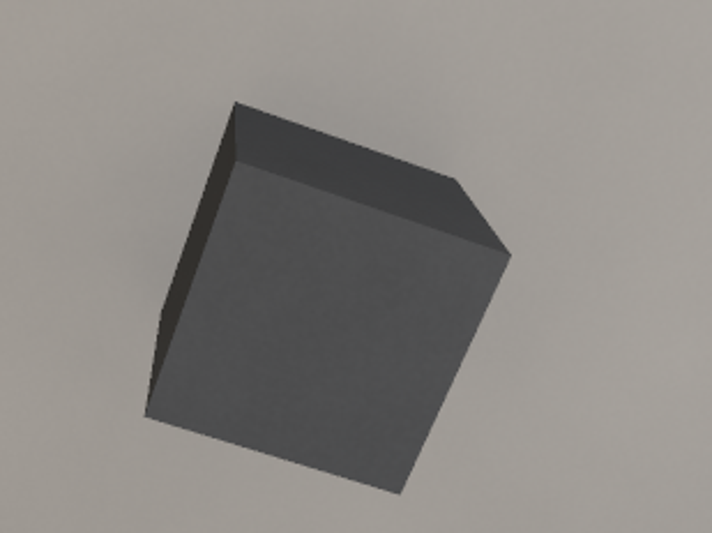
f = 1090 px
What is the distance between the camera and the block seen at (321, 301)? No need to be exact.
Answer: approximately 11 cm
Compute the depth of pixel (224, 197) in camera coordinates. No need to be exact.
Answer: approximately 11 cm
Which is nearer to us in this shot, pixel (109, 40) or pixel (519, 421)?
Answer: pixel (109, 40)
